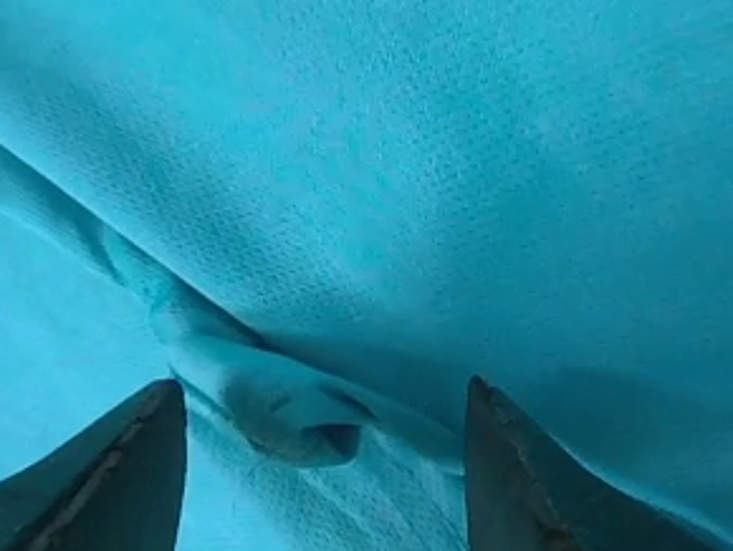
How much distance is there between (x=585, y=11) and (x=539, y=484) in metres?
0.062

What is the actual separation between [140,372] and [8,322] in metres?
0.043

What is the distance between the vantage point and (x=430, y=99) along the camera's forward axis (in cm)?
14.6

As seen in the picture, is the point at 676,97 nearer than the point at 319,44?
Yes

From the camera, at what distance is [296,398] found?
0.566ft

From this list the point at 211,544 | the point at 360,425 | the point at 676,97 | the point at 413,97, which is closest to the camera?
the point at 676,97

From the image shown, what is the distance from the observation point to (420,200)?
155 millimetres

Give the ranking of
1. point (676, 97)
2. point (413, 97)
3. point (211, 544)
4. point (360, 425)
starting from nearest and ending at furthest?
1. point (676, 97)
2. point (413, 97)
3. point (360, 425)
4. point (211, 544)

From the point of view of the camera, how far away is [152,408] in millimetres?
129

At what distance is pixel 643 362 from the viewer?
14.6 cm

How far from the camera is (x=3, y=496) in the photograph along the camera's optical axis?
98 millimetres

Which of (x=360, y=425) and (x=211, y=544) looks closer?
(x=360, y=425)

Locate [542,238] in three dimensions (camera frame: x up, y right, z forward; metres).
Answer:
(0.005, 0.026, 0.147)

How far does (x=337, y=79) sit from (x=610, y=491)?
0.080 m

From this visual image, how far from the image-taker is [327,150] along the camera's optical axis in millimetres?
161

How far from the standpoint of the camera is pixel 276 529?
0.197 m

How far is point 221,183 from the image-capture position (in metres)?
0.174

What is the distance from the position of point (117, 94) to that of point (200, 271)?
0.035 meters

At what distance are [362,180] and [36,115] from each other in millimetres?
70

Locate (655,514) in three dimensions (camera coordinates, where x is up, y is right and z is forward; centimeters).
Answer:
(-2.3, 2.7, 9.4)

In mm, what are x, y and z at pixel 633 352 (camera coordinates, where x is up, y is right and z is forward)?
(-11, 39, 146)

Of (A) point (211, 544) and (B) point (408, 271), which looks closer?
(B) point (408, 271)

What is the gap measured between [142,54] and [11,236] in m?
0.070
